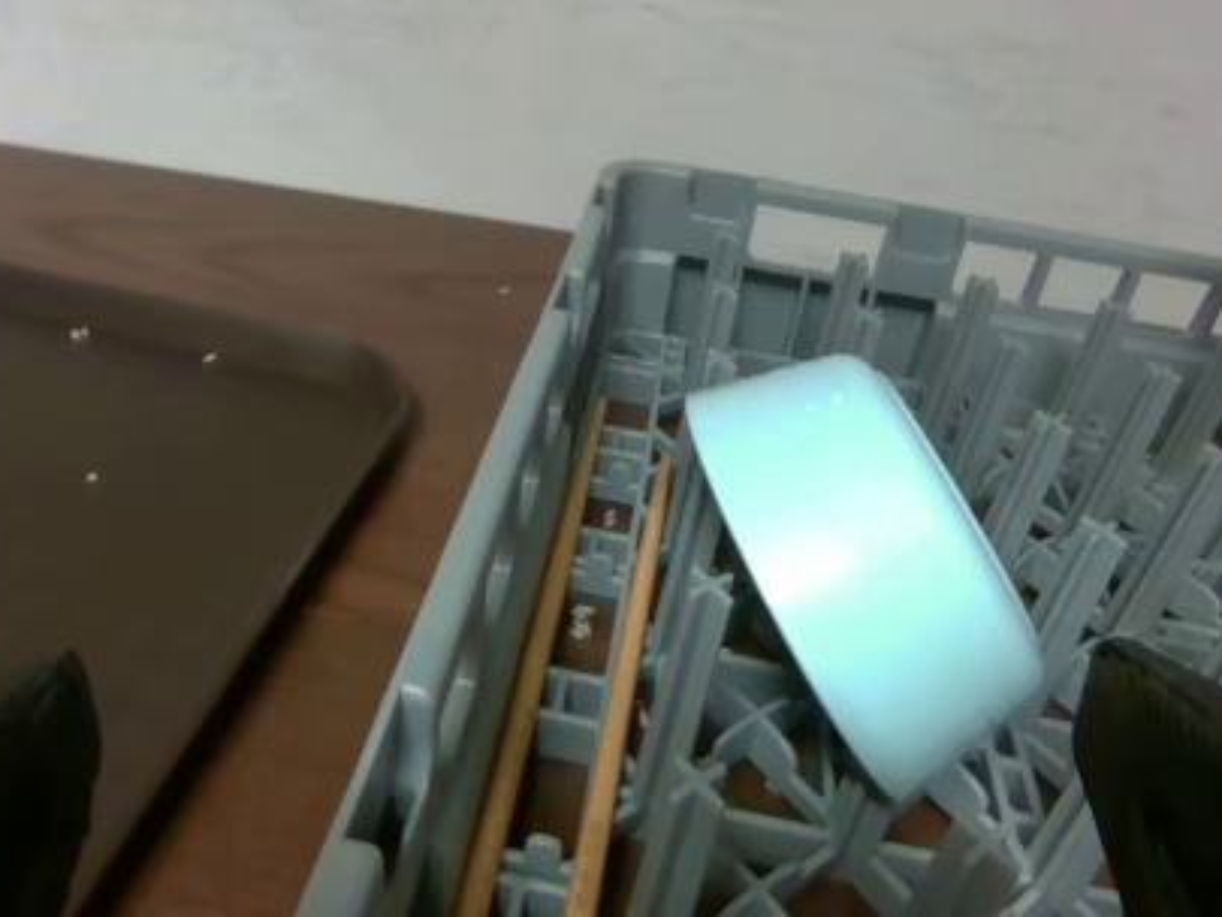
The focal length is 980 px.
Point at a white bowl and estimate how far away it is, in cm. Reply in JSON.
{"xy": [894, 601], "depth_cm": 21.4}
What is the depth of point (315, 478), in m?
0.378
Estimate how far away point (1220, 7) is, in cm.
52.0
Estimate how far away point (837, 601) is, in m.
0.213
